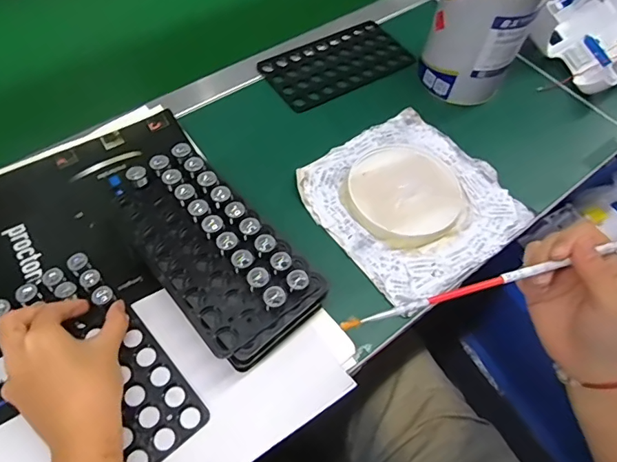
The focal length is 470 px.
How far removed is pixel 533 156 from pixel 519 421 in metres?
0.493

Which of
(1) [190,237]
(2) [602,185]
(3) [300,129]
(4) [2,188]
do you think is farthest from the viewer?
(2) [602,185]

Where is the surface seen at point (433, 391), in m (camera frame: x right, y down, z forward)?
(0.156, 0.202, 0.593)

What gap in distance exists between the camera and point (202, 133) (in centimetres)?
53.3

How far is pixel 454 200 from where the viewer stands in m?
0.508

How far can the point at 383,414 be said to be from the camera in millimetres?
588

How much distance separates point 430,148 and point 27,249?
43.9 centimetres

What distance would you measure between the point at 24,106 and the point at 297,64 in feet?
2.812

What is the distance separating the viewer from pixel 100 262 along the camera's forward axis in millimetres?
438

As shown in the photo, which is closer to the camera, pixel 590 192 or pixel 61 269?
pixel 61 269

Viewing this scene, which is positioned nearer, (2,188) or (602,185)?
(2,188)

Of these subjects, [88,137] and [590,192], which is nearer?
[88,137]

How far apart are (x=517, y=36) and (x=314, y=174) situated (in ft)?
0.882

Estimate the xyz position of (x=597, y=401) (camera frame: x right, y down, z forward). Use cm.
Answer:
(22.3, 13.2, 36.9)

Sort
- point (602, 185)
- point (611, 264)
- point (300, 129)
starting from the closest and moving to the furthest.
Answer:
point (611, 264) → point (300, 129) → point (602, 185)

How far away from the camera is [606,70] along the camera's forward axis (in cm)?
60.0

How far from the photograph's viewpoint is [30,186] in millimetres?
473

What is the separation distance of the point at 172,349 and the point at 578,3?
0.714 meters

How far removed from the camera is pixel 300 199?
0.497 metres

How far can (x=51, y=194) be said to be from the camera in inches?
18.55

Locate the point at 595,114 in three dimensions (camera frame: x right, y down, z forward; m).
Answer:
(0.369, -0.151, 0.615)

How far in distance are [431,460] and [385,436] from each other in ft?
0.203

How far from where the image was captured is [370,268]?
0.463 metres
